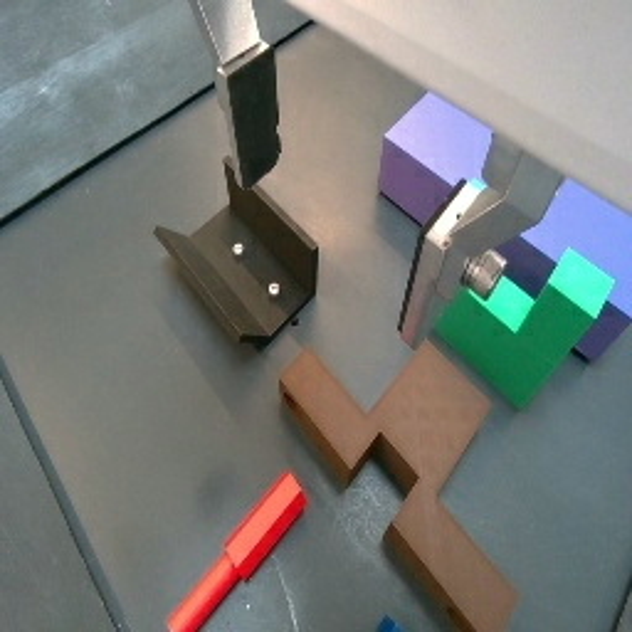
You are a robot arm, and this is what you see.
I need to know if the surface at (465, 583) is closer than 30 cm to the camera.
Yes.
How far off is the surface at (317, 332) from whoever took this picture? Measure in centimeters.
33.7 cm.
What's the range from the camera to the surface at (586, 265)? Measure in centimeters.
24.0 cm.
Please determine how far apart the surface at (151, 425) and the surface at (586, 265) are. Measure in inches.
12.4 in.
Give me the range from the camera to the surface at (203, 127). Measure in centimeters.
45.9 cm.
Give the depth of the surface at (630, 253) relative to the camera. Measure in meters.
0.304 m.
